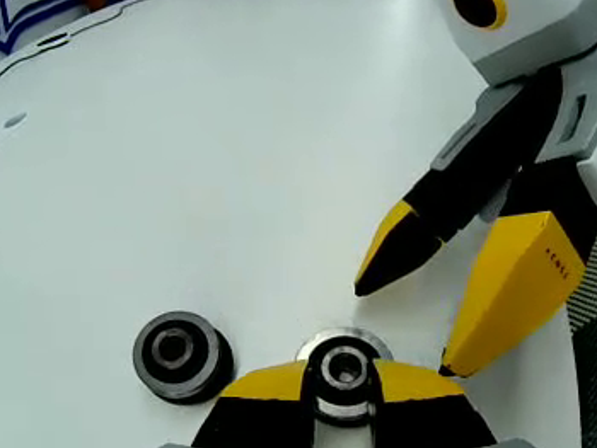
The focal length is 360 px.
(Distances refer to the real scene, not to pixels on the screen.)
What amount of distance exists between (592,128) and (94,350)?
0.233 metres

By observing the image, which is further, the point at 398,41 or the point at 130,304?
the point at 398,41

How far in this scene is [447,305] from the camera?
17.5 centimetres

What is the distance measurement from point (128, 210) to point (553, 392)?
281 millimetres

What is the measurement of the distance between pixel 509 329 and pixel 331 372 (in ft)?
0.249

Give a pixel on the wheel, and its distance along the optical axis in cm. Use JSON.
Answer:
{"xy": [343, 373], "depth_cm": 13.8}

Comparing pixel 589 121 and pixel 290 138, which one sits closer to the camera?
pixel 589 121

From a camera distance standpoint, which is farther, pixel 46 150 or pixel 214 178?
pixel 46 150

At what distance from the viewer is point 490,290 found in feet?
0.268

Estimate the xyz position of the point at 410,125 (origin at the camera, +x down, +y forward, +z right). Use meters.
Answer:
(-0.088, 0.304, 0.100)

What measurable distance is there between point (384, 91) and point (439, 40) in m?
0.267

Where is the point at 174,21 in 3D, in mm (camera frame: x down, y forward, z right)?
(-425, 654, -277)

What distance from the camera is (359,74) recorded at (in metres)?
0.389

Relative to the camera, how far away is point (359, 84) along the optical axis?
1.209 ft

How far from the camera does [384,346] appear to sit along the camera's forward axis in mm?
143

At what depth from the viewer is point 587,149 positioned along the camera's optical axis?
77 millimetres

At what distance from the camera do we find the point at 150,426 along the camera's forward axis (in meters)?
0.136

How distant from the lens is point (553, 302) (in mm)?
79
